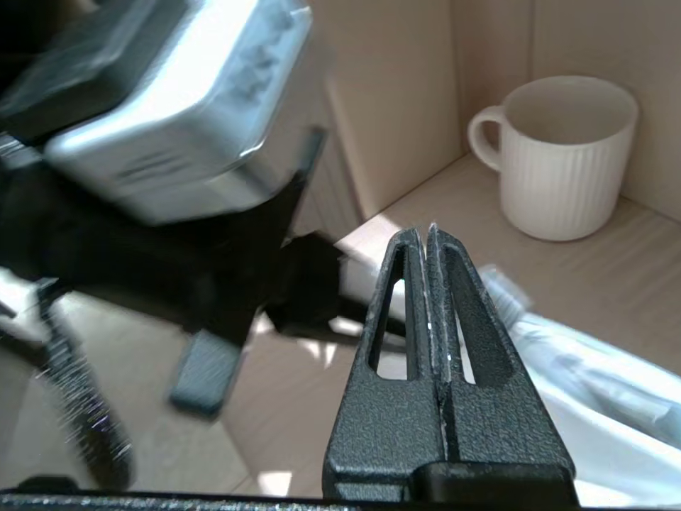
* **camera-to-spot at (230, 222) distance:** 140 mm.
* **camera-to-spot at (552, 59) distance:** 342 mm.
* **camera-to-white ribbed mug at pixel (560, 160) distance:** 289 mm.
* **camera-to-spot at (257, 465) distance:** 301 mm.
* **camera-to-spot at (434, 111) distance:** 393 mm.
